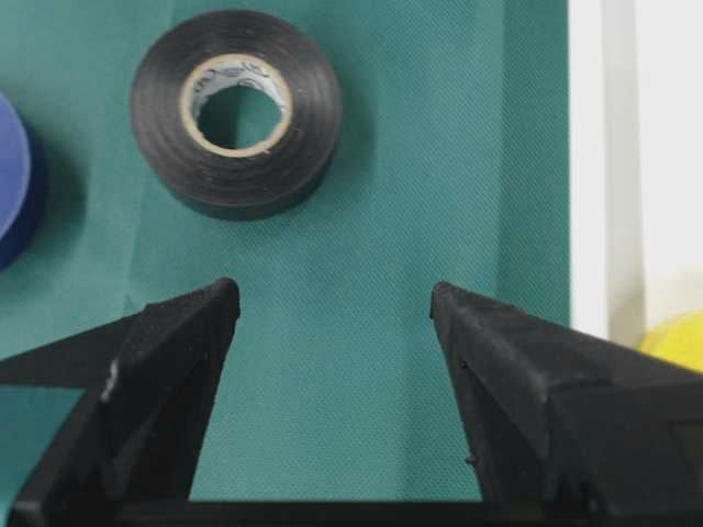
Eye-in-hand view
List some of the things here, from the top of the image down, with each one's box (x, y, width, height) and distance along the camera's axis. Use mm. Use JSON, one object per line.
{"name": "black electrical tape roll", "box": [131, 11, 211, 209], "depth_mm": 239}
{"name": "yellow round object", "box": [639, 312, 64, 60], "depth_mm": 224}

